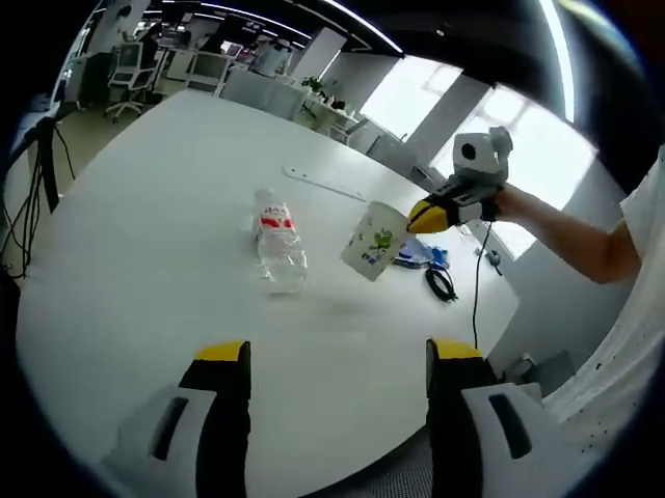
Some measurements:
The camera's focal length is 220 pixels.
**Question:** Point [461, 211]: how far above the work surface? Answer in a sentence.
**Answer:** It's 20.3 cm up.

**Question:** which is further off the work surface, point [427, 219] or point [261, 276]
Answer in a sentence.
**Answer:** Point [427, 219] is higher.

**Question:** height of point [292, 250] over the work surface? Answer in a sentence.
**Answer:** It's 4.5 cm up.

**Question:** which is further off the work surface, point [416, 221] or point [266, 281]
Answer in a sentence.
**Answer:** It's point [416, 221].

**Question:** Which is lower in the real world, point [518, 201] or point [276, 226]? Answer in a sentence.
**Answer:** Point [276, 226] is lower.

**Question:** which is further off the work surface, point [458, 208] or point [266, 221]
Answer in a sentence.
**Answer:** Point [458, 208] is higher.

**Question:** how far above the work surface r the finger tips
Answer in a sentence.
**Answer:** The drop is 12.2 cm.

